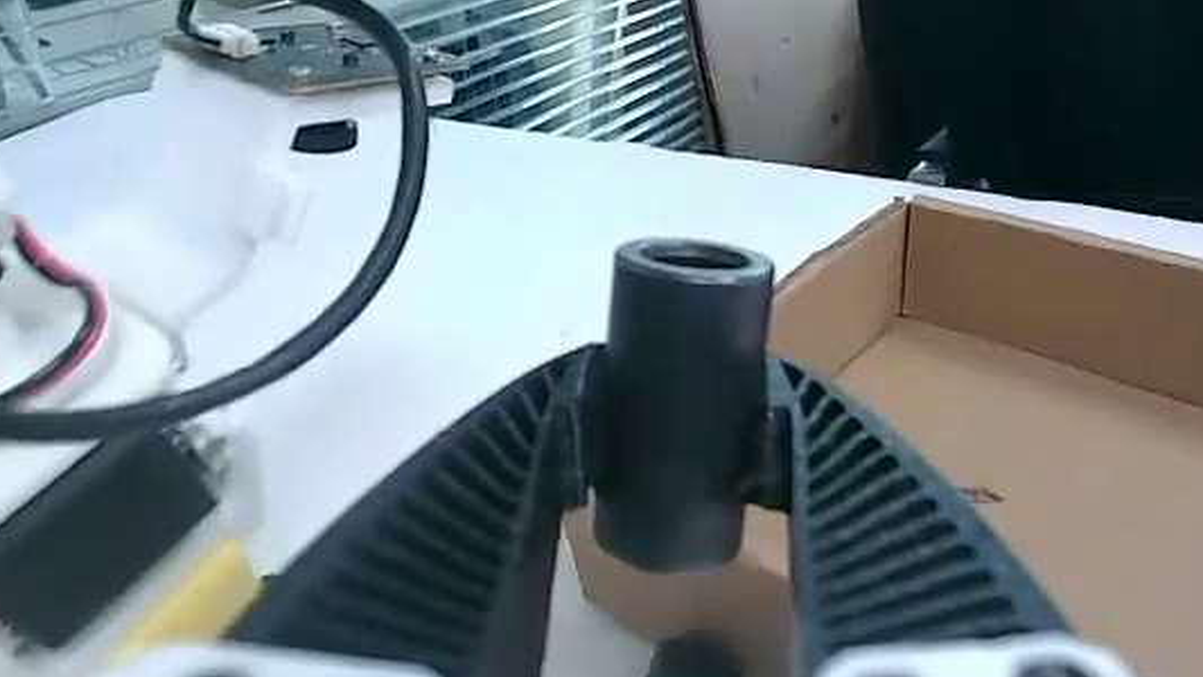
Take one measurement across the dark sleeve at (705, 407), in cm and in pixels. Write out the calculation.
Physical span ~ 2.0 cm
Edge pixels: (602, 401), (769, 412)
Span in the image = sqrt((769 - 602)**2 + (412 - 401)**2) = 167 px
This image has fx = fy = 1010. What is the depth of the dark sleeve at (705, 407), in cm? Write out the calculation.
Depth = focal length * physical span / span in the image = 1010 * 2.0 / 167 = 12.1 cm
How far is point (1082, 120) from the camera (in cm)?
63.8
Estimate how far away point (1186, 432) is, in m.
0.278
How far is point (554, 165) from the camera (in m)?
0.541
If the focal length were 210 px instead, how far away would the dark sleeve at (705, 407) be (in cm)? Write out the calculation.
Depth = focal length * physical span / span in the image = 210 * 2.0 / 167 = 2.5 cm
